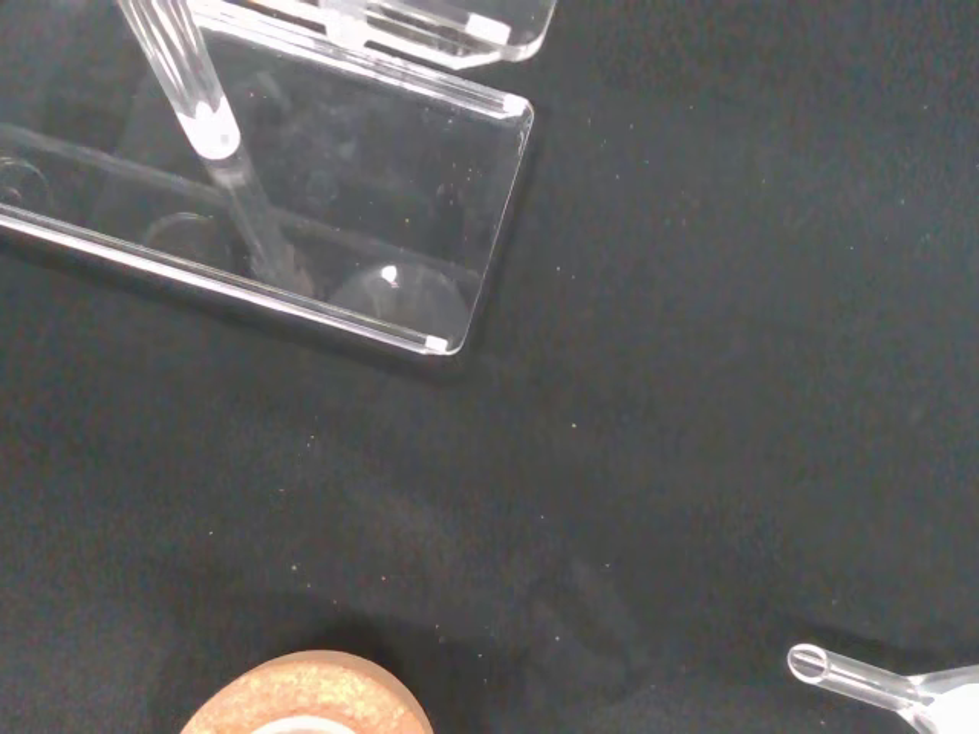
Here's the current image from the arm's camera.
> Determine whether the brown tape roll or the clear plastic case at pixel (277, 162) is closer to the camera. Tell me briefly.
The brown tape roll, it seems.
